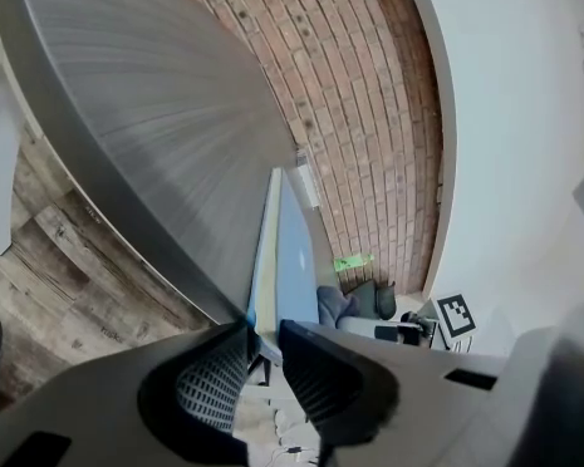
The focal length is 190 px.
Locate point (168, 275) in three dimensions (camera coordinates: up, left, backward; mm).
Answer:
(-21, 59, -79)

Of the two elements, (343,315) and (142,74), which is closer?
(142,74)

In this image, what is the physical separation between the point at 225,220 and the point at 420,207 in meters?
1.180

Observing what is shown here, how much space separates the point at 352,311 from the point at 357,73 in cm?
82.2

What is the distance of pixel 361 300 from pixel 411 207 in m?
0.697

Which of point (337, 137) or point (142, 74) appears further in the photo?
point (337, 137)

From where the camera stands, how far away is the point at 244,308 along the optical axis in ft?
0.327

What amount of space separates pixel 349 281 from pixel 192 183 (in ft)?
4.719

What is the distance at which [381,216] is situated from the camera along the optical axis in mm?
1030

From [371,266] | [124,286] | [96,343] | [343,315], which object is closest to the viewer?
[343,315]

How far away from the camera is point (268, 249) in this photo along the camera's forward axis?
5.03 inches

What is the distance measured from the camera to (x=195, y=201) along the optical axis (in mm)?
85

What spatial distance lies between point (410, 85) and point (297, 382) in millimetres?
996

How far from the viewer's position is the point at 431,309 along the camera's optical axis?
21.4cm

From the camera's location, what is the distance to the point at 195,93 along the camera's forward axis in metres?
0.099

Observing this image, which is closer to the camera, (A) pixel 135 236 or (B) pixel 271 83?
(A) pixel 135 236

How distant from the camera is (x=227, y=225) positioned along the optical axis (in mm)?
105

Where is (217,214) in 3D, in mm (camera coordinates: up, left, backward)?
(11, 41, -99)

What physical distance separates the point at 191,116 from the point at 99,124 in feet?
0.232

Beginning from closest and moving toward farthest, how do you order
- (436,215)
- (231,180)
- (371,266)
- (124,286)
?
(231,180) → (124,286) → (436,215) → (371,266)

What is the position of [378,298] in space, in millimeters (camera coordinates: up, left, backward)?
(-463, -633, -1315)

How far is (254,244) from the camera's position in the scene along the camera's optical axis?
0.410 ft

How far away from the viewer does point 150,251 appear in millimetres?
60
